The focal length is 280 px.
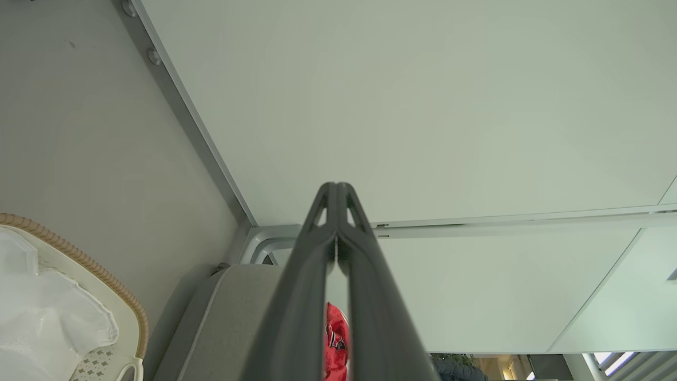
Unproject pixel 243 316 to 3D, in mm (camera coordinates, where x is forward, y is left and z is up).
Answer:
(607, 214, -284)

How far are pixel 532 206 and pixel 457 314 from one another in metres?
0.536

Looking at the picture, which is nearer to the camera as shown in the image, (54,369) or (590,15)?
(54,369)

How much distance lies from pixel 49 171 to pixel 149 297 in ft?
1.008

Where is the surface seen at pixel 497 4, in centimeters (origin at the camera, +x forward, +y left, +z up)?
(48.7, -27.8, 32.5)

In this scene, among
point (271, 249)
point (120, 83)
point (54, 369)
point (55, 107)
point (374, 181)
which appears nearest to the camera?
point (54, 369)

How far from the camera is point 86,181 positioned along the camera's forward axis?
46.4 cm

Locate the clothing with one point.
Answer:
[337,344]

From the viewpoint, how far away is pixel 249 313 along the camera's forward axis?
0.609m

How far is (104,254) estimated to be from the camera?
0.479 m

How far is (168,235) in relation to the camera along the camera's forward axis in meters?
0.636

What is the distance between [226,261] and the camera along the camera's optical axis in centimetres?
84.5

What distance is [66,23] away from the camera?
450mm

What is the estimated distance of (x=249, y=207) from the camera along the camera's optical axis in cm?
83.1

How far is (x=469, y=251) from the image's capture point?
33.74 inches

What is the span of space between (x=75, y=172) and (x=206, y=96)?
0.981ft

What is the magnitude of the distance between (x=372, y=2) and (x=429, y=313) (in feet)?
3.400

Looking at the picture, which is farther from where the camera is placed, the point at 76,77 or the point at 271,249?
the point at 271,249
